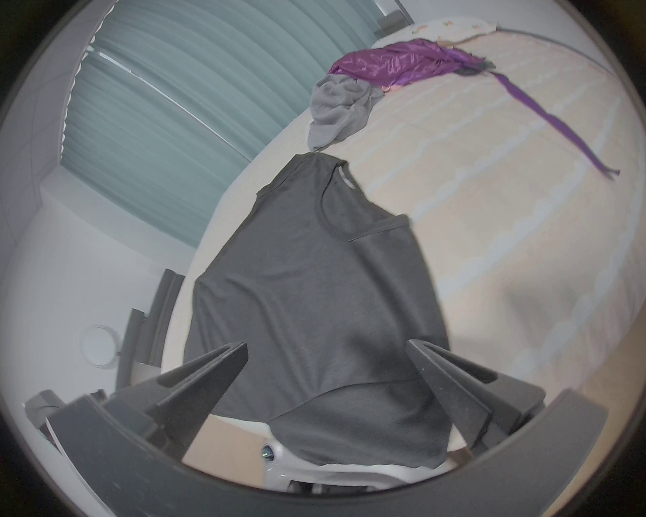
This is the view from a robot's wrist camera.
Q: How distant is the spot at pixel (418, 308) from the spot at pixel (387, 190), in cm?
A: 14.2 cm
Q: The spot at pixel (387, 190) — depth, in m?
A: 0.194 m
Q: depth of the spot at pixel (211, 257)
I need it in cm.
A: 58.0 cm
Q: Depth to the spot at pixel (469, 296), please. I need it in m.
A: 0.101 m
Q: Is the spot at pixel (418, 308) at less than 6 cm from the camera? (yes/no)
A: no
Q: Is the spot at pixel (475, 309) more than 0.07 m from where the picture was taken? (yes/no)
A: yes
